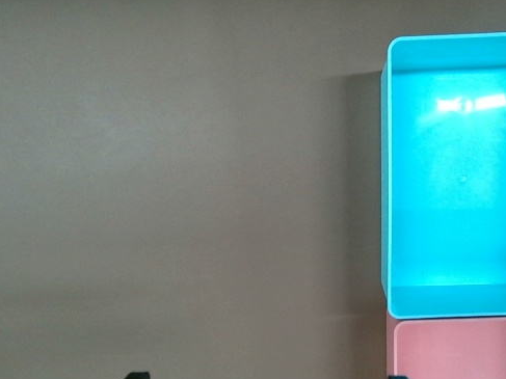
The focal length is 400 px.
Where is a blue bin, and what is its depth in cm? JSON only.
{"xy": [494, 116], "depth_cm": 53.9}
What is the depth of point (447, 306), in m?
0.509
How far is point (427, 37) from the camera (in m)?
0.425
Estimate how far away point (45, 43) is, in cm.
53.7
